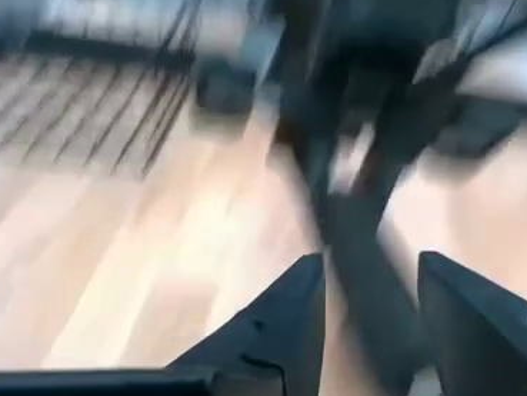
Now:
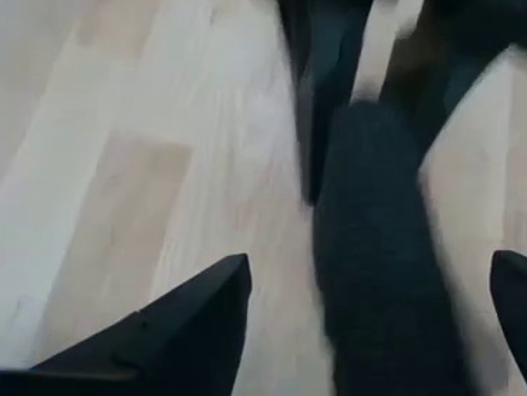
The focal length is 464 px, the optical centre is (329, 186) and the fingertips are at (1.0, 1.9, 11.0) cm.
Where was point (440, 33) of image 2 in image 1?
[379, 153]
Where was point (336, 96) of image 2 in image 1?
[324, 191]
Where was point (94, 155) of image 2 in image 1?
[138, 304]
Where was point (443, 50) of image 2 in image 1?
[381, 161]
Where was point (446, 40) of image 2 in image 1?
[382, 155]
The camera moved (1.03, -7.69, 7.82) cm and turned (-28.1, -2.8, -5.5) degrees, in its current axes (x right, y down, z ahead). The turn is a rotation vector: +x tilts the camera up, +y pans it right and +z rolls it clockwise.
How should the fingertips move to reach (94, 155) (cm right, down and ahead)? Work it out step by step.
Match in image 1: (138, 304)
Lens distortion: small
With the camera's turn undone = (138, 304) rotated by (28.1, 2.8, 5.5) degrees = (164, 54)
Shift in y = 54 - 155 = -101 px
Pixels from centre = 54 - 186 = -132 px
Depth = (focal length × move down - pixels from centre × move ahead) / shift = (464 × (-7.69) - (-132) × 7.82) / (-101) = (-3568.16 - (-1032.24)) / (-101) = -2535.92 / (-101) = 25.1 cm
Right of the camera = (x - centre x) × depth / focal length = (94 - 329) × 25.1 / 464 = -12.7 cm
Down from the camera = (y - centre y) × depth / focal length = (155 - 186) × 25.1 / 464 = -1.7 cm
Offset = (right, down, depth) - fingertips = (-12.7, -1.7, 25.1) - (1.0, 1.9, 11.0) = (-13.7, -3.6, 14.1) cm
Would closing now pinch that exact spot? no
